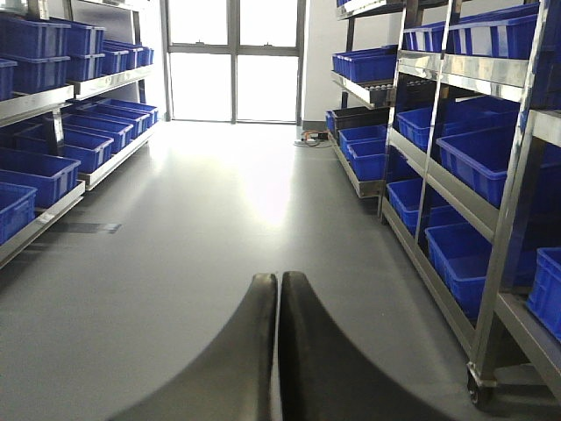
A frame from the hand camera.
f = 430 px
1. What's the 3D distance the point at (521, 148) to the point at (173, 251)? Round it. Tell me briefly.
Looks like 1.7m.
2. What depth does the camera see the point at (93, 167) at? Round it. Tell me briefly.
2.7m or so.
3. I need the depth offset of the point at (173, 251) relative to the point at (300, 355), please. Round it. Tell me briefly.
2.1m more distance.
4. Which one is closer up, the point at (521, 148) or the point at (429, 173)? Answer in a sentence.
It looks like the point at (521, 148) is nearer.
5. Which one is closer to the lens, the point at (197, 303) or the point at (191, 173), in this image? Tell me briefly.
The point at (197, 303).
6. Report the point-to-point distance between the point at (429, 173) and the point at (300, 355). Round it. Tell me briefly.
~1.8m
